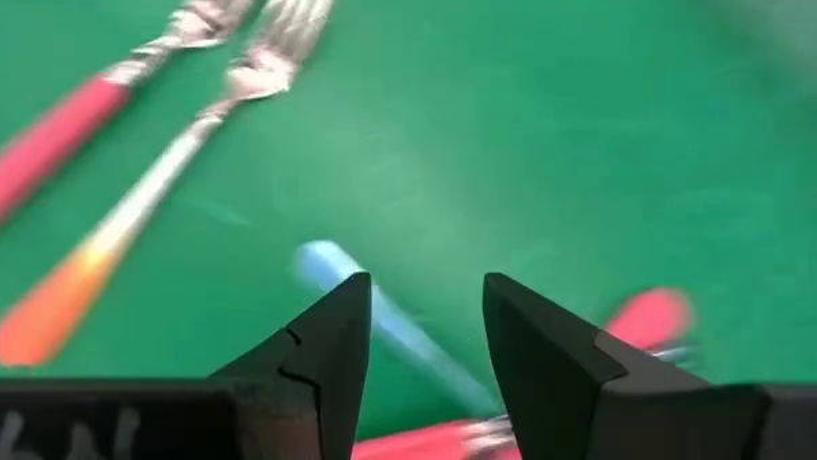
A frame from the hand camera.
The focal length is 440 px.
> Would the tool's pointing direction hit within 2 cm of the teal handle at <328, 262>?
no
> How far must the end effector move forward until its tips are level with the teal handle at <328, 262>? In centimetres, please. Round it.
7 cm
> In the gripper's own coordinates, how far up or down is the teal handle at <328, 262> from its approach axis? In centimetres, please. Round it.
down 3 cm
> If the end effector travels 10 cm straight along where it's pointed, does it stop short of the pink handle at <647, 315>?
no
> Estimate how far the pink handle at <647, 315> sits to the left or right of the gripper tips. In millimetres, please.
right 93 mm
